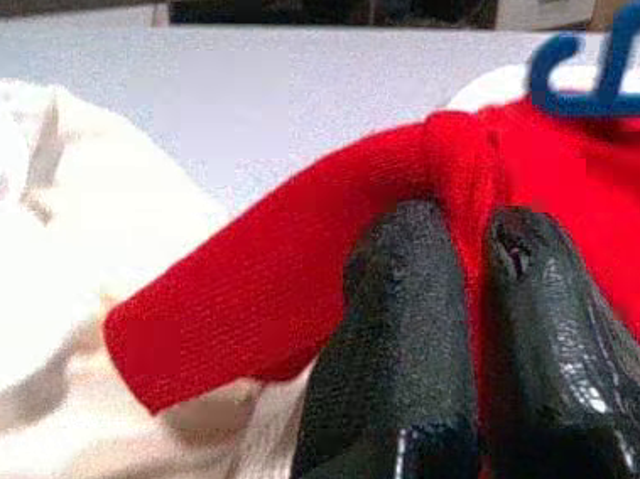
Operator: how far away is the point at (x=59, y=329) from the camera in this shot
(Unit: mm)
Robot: 154 mm
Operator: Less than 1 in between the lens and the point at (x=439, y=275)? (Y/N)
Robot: N
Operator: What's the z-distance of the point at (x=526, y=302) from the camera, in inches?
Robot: 2.8 in
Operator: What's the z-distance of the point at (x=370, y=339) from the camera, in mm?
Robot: 67 mm
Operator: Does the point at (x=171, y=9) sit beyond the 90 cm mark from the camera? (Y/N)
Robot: Y
